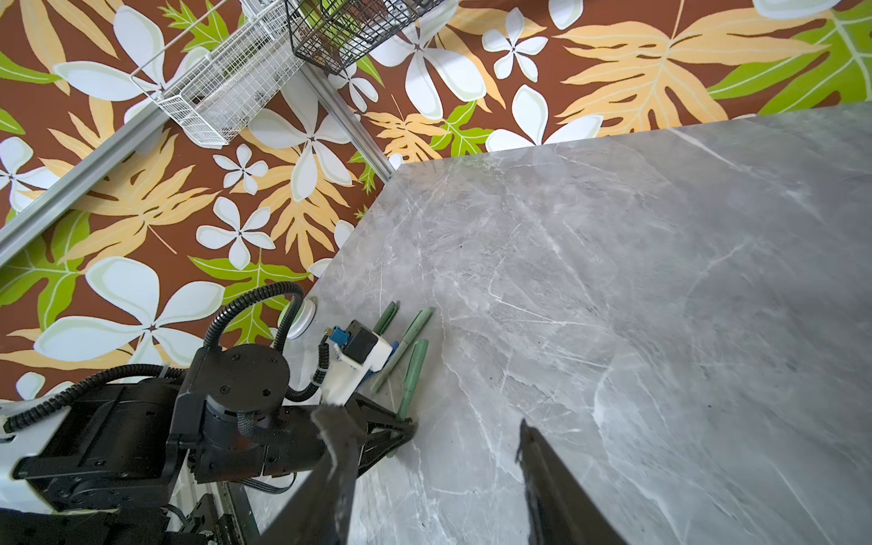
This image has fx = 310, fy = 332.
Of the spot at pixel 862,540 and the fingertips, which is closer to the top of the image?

the fingertips

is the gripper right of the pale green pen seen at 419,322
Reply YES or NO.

YES

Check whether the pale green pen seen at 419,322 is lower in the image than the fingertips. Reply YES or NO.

NO

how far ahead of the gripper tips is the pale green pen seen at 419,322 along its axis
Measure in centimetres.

31.5 centimetres

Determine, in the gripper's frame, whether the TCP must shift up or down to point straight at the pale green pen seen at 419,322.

down

